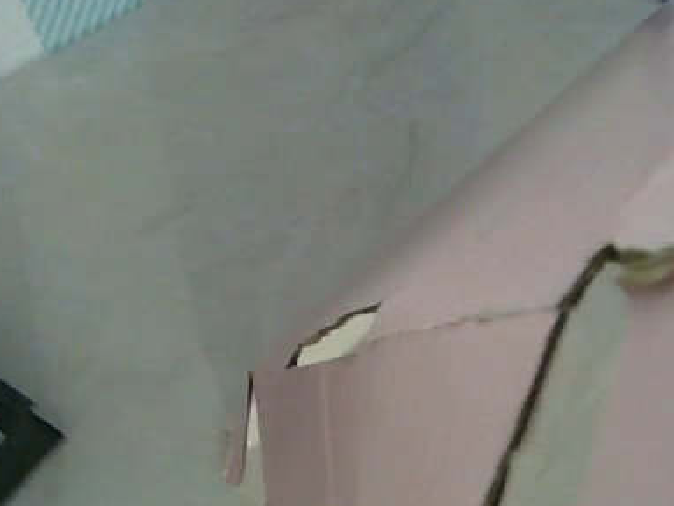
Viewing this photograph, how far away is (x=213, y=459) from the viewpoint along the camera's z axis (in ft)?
1.090

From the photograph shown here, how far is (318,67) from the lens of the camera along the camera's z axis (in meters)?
0.505

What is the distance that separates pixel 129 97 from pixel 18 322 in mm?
184

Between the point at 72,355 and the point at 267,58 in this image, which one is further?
the point at 267,58

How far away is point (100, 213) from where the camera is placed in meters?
0.426

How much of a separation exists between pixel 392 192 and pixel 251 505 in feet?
0.680

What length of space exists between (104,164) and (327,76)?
166 mm

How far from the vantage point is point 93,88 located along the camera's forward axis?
1.622 ft

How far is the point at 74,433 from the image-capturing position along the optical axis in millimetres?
341

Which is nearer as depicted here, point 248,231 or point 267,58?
point 248,231

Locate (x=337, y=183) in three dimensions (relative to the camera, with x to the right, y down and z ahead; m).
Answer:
(0.001, -0.043, 0.438)

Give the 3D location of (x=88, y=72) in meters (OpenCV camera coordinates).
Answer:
(-0.178, -0.129, 0.505)

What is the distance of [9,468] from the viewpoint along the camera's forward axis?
30.9 cm

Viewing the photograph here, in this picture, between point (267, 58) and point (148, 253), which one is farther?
point (267, 58)

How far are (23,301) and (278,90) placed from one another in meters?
0.220

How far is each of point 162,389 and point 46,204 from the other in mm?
153

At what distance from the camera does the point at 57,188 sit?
438 millimetres

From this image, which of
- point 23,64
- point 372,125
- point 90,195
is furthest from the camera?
point 23,64

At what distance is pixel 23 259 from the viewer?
0.406 metres

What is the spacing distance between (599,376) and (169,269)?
0.805 feet

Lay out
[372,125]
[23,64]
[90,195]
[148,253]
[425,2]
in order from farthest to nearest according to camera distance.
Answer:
[425,2] → [23,64] → [372,125] → [90,195] → [148,253]

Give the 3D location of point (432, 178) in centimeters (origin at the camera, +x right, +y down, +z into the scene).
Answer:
(6.1, -4.7, 44.0)

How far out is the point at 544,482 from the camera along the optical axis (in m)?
0.322
